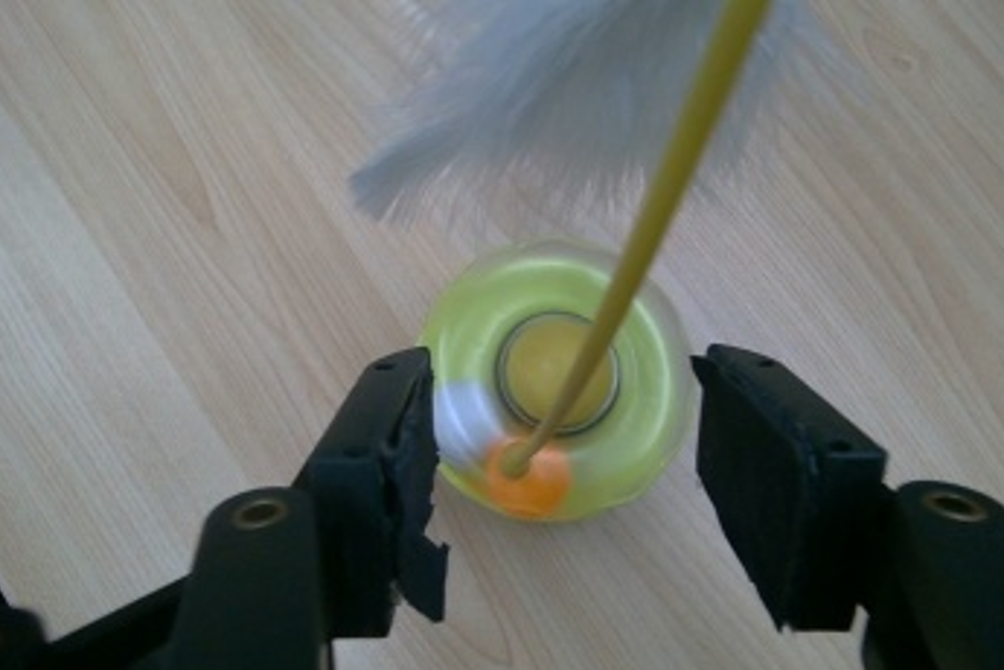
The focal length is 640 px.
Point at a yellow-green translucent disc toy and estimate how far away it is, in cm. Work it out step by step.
Pixel: (507, 324)
Opposite edges: (535, 241), (584, 517)
Size in pixels = sqrt((584 - 535)^2 + (517 - 241)^2) = 280 px
Actual size ≈ 8.4 cm
Distance from the camera = focal length * actual size / size in pixels = 640 * 8.4 / 280 = 19.2 cm
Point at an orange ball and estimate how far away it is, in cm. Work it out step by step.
Pixel: (528, 496)
Opposite edges: (483, 471), (568, 488)
Size in pixels = sqrt((568 - 483)^2 + (488 - 471)^2) = 87 px
Actual size ≈ 2.5 cm
Distance from the camera = focal length * actual size / size in pixels = 640 * 2.5 / 87 = 18.4 cm
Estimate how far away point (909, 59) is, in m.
0.29
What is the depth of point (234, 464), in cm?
22.2
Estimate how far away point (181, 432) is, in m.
0.22
